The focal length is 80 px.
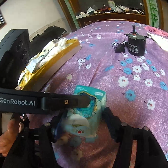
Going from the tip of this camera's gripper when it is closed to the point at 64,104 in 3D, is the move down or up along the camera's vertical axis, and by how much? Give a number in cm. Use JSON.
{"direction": "up", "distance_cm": 2.2}

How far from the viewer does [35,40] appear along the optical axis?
0.97m

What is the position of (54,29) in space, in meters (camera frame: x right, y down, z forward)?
(-0.528, -0.984, 1.132)

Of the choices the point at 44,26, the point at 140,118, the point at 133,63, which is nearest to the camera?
the point at 140,118

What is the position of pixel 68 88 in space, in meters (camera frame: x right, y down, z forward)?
(-0.031, 0.010, 0.165)

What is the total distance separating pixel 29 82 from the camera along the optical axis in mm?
148

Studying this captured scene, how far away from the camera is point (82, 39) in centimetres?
32.9

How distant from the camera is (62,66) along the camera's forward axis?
8.99 inches

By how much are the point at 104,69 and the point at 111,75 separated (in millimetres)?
23

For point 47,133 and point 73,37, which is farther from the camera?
point 73,37

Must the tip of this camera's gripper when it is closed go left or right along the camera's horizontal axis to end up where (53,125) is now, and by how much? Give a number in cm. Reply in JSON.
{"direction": "left", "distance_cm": 3.6}

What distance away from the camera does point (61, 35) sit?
1.17 meters

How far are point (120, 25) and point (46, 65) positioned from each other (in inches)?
20.88

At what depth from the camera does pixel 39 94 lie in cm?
6.9

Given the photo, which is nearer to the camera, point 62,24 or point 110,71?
point 110,71

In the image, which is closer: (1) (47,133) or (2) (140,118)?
(1) (47,133)

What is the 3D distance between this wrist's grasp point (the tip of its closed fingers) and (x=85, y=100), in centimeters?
4.0

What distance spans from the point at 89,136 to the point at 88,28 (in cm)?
61.0

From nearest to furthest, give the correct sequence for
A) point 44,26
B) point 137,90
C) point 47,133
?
1. point 47,133
2. point 137,90
3. point 44,26

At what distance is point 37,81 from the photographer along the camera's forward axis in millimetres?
166

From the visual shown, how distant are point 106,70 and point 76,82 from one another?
7.1 cm

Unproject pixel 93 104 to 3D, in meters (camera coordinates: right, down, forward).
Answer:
(0.012, 0.026, 0.098)

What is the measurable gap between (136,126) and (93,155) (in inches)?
2.83

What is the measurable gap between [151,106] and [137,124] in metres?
0.04

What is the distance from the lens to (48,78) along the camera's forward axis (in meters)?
0.19

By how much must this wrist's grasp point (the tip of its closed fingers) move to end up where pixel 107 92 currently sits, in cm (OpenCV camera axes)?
(3.6, -3.0, 0.4)

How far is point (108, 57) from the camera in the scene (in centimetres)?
19.1
